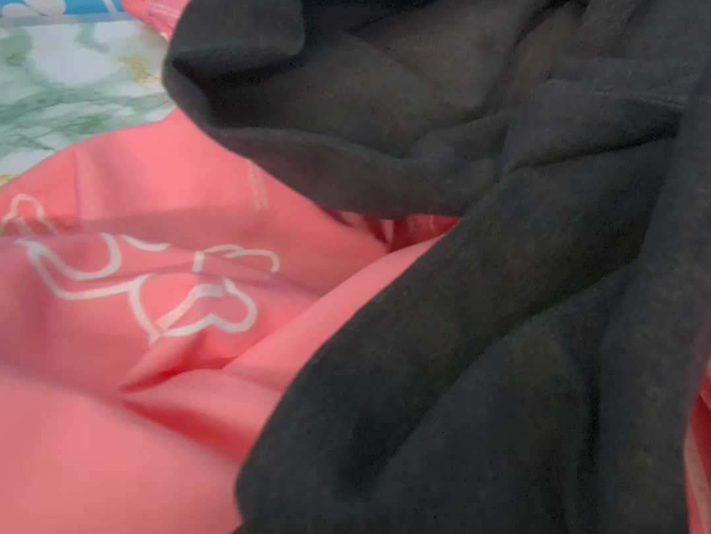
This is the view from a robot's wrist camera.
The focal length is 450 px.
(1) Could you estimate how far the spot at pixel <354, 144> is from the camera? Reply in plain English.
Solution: The spot at pixel <354, 144> sits about 15.6 cm away.
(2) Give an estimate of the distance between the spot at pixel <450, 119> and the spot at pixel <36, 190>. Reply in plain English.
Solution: It comes to 16.2 cm.
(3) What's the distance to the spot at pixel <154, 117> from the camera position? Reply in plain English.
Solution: Close to 32.7 cm.
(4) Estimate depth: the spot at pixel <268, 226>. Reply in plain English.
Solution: I'd say 19.7 cm.
